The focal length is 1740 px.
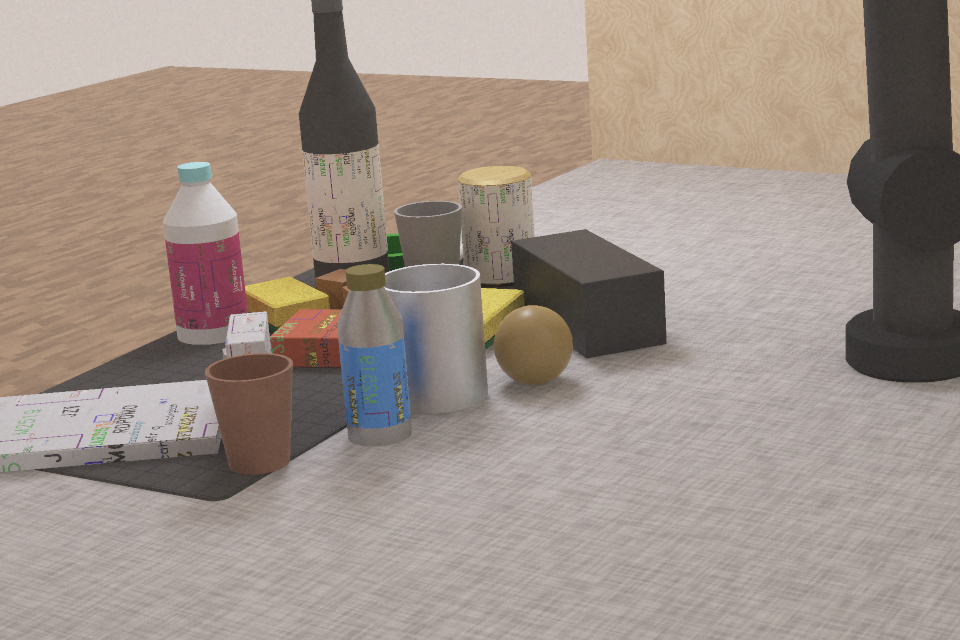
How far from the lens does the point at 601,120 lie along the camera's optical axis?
2.30 meters

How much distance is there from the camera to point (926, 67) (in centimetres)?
135.1

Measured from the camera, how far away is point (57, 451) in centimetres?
134.7

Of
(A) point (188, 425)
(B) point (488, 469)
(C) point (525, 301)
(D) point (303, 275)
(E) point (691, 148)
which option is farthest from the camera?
(E) point (691, 148)

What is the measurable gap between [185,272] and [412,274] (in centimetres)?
26.7

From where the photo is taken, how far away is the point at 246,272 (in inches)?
167.60

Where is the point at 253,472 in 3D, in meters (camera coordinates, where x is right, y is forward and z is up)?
(-0.170, 1.307, -0.115)

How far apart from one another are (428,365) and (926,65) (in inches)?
17.94

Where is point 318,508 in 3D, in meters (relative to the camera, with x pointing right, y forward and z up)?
(-0.116, 1.244, -0.135)

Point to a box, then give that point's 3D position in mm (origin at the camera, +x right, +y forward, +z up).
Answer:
(593, 290), at (98, 1499, 25)

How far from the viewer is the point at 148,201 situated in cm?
510.4

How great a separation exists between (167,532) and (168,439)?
14.4cm

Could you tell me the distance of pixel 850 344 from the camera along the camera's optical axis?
1.44 meters

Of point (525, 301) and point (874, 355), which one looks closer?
point (874, 355)

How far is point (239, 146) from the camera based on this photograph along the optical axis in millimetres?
5823

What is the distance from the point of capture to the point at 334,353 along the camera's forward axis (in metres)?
1.53

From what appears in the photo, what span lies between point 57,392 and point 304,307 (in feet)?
0.88

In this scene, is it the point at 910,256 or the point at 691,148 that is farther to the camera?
the point at 691,148
